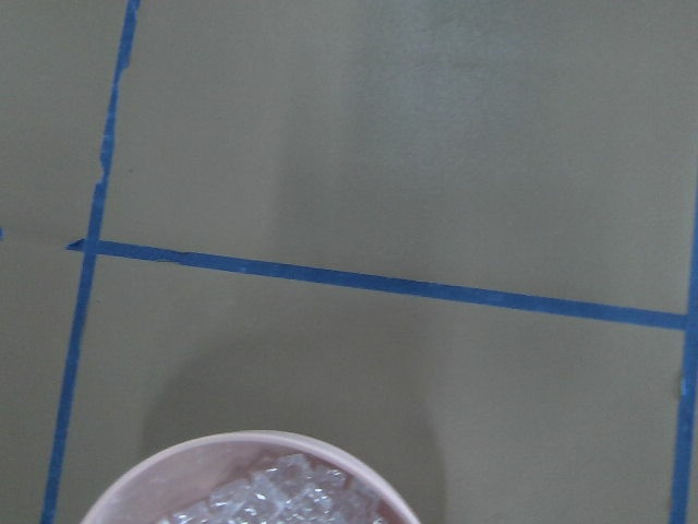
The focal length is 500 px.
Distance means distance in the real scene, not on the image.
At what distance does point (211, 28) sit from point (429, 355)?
277 millimetres

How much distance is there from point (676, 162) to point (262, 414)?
31.5 cm

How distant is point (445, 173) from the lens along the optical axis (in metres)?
0.337

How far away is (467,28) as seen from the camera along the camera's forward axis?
343 millimetres

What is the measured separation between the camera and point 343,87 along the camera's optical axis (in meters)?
0.349

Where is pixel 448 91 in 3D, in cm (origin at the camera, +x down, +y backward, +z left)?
(-11.4, -34.1, -6.6)

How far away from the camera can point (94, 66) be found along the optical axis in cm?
37.3

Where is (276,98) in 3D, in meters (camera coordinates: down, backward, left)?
(-0.113, -0.353, 0.052)

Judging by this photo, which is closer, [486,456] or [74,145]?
[486,456]

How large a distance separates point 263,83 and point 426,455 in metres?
0.275

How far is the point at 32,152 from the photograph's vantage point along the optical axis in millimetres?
373

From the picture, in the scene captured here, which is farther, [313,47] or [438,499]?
[313,47]

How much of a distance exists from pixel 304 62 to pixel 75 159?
0.595ft

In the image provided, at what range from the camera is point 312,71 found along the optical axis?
0.352m

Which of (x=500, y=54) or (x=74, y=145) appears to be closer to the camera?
(x=500, y=54)

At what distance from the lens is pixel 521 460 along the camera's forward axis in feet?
1.046

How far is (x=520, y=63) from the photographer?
0.337 m

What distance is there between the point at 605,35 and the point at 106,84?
13.80 inches

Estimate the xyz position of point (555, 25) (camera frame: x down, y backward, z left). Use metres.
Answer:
(-0.157, -0.336, -0.137)

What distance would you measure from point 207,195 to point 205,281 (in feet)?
0.196

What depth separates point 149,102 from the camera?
364mm
